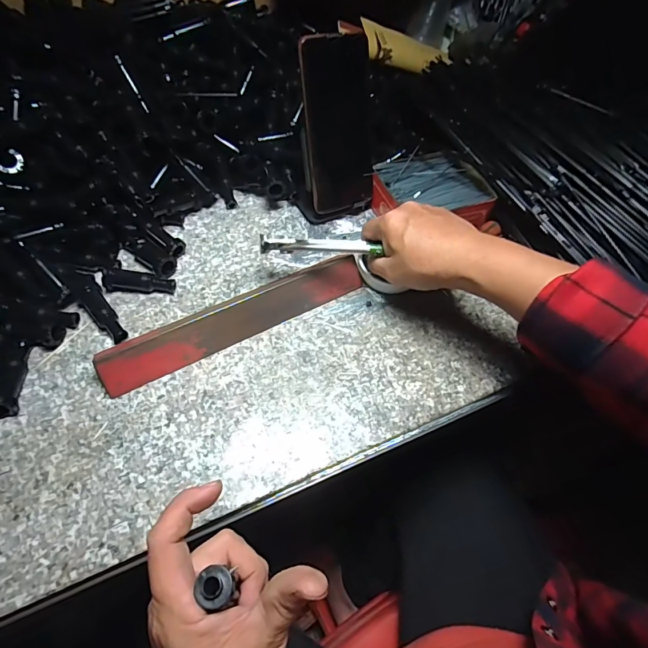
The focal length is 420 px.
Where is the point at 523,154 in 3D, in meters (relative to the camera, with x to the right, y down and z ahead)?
(0.220, -0.187, 0.463)

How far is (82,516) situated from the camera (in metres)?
0.306

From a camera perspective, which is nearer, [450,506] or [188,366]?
[188,366]

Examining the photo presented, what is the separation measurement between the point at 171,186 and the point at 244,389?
282mm

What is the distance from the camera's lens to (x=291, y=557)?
0.895 metres

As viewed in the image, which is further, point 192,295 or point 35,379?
point 192,295

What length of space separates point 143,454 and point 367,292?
0.259 m

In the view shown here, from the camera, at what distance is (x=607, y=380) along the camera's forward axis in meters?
0.287

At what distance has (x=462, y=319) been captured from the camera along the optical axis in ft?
1.428

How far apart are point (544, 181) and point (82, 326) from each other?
0.491m

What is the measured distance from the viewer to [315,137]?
0.443 metres

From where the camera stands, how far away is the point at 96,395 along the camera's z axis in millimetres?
359

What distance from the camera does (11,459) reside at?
12.81 inches

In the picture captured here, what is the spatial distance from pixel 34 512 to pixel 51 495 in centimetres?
1.4

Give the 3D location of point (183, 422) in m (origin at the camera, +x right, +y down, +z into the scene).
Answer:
(-0.117, 0.082, 0.351)

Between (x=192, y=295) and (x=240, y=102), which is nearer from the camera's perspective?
(x=192, y=295)

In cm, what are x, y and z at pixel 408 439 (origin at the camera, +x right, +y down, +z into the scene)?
(7.3, 9.9, 36.3)

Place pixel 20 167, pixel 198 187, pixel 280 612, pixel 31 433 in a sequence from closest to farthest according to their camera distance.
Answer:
pixel 280 612 < pixel 31 433 < pixel 20 167 < pixel 198 187

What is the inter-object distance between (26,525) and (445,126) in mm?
556

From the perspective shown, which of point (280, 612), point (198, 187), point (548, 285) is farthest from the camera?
point (198, 187)

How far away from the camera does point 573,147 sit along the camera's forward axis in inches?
17.89

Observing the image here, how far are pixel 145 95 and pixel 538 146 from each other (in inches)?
17.38

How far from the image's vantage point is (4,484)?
1.031 ft
